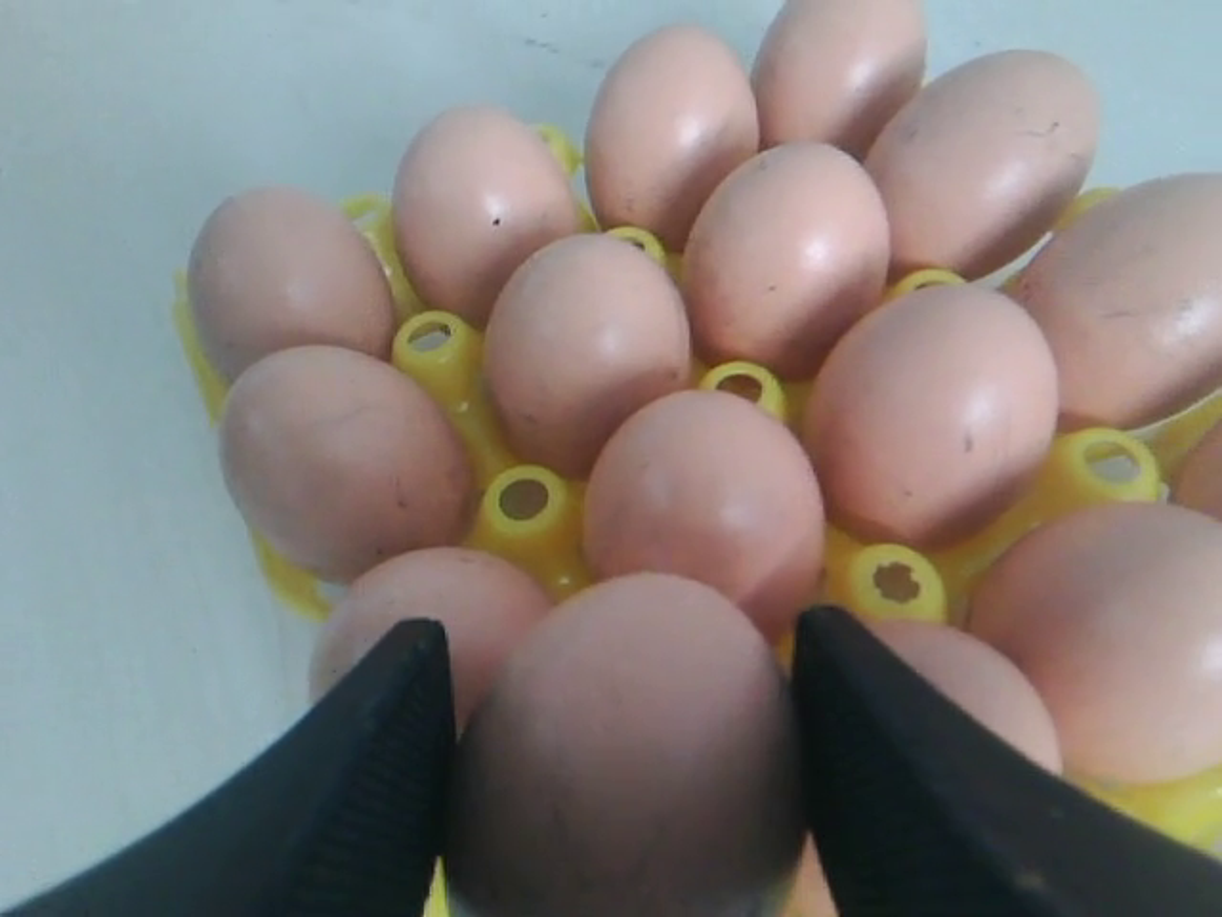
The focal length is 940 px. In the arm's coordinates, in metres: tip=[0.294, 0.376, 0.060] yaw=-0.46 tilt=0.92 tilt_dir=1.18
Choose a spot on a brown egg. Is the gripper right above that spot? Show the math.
Brown egg: pixel (625, 784)
Going straight down, the gripper lands at: (620, 687)
Gap right in the image ~ 0.001 m
Gap up in the image ~ -0.016 m
Image right, in the arm's axes = (cos(yaw), sin(yaw)) = (cos(-0.46), sin(-0.46)) = (0.896, -0.444)
Image up, in the arm's axes = (-sin(yaw), cos(yaw)) = (0.444, 0.896)
Move = gap right * image right + gap up * image up = 0.001 * (0.896, -0.444) + (-0.016) * (0.444, 0.896) = (-0.006, -0.015) m
Goal = tip + move = (0.294, 0.376) + (-0.006, -0.015) = (0.288, 0.361) m
Length of the move = sqrt((-0.006)**2 + (-0.015)**2) = 0.016 m
Lined up (within 0.02 m)? 0.016 < 0.02, so yes
